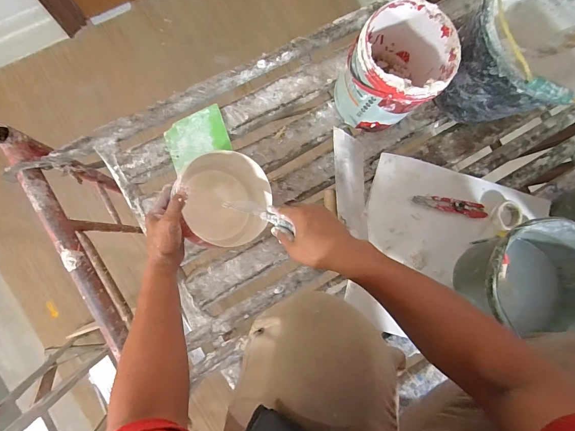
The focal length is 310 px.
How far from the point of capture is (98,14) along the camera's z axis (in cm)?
201.5

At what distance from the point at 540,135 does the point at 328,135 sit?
0.517 meters

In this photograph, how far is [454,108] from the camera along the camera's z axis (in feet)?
2.289

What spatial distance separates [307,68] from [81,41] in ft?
6.905

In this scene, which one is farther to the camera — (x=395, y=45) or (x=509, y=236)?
(x=395, y=45)

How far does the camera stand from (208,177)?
2.021 ft

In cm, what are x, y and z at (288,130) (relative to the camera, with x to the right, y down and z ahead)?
(0.2, -18.8, 69.2)

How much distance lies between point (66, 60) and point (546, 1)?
2519mm

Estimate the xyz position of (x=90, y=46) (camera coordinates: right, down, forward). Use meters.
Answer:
(-1.318, -1.132, 2.087)

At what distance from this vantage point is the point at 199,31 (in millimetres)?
2299

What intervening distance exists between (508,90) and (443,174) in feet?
0.640

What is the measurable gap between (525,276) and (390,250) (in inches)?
10.40

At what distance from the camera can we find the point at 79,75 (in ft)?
6.984

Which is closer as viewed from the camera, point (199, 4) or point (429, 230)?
point (429, 230)

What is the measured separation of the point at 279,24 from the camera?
7.979 feet

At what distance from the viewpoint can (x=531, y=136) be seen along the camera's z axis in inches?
29.49

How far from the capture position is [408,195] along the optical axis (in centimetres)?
68.7

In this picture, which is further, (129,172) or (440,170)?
(440,170)

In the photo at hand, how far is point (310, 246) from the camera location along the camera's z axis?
423 mm

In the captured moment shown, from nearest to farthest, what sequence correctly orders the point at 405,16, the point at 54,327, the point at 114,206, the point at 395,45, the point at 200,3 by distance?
the point at 405,16
the point at 395,45
the point at 114,206
the point at 54,327
the point at 200,3

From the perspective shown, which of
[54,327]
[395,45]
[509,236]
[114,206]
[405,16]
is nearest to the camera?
[509,236]

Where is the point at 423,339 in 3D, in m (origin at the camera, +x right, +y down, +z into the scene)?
(0.162, 0.147, 0.372)

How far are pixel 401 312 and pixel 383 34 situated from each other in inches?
22.22
